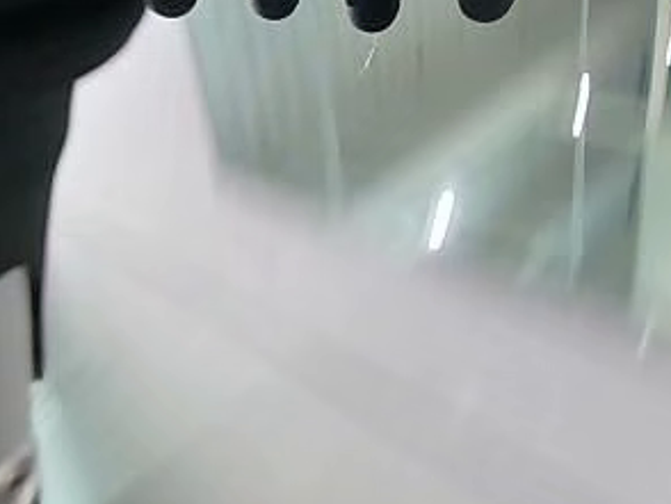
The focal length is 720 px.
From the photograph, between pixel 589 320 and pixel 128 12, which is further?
pixel 589 320

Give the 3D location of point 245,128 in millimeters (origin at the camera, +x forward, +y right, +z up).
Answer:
(801, -104, 141)

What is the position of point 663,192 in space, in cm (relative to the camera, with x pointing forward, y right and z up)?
(46.9, 21.2, 4.0)

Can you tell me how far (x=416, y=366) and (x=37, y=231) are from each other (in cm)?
67.4

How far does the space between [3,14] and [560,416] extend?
0.622m

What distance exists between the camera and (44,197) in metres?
0.077

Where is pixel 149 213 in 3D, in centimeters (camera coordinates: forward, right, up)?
(101.3, -26.7, 5.7)

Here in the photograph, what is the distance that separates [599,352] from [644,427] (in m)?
0.063

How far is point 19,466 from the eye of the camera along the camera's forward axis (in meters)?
0.104

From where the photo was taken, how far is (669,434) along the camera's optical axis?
0.547 m

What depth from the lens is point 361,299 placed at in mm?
759

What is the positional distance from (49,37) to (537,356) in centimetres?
59.2

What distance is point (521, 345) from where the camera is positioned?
0.619m

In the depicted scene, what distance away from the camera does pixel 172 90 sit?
863 millimetres

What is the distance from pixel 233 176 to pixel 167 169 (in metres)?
0.139

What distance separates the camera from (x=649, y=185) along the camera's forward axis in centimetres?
47.5

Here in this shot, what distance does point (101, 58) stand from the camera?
67mm

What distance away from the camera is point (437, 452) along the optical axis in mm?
754

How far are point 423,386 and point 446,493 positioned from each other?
0.122 metres
